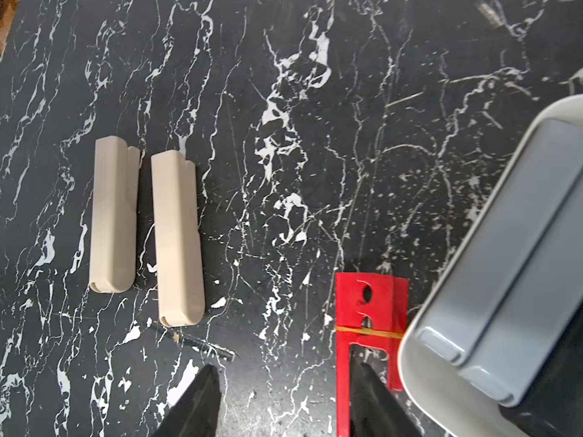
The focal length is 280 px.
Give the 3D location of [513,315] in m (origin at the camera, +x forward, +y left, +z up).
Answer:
(0.150, -0.119, -0.048)

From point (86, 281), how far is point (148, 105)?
19.3cm

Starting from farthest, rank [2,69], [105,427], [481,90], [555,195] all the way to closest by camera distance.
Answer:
1. [2,69]
2. [105,427]
3. [481,90]
4. [555,195]

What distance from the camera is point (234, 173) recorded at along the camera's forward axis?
263 mm

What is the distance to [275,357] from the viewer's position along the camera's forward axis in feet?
0.73

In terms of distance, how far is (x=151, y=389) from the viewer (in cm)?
25.1

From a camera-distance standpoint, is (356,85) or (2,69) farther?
(2,69)

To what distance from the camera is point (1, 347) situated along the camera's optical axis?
1.052 feet

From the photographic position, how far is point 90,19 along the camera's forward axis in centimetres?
37.2

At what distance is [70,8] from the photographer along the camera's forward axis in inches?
15.32

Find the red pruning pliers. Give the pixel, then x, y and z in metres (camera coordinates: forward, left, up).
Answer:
[368,311], at (0.187, -0.051, -0.058)

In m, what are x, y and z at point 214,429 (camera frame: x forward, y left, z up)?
(0.088, 0.025, -0.063)

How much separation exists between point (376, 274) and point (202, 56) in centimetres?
27.5

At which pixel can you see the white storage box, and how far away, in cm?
(430, 376), 16.5 cm

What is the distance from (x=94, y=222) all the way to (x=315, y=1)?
289mm

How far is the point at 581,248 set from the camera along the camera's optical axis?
0.14 meters

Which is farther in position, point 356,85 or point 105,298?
point 105,298

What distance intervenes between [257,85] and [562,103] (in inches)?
8.91

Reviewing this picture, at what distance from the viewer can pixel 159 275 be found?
0.23m
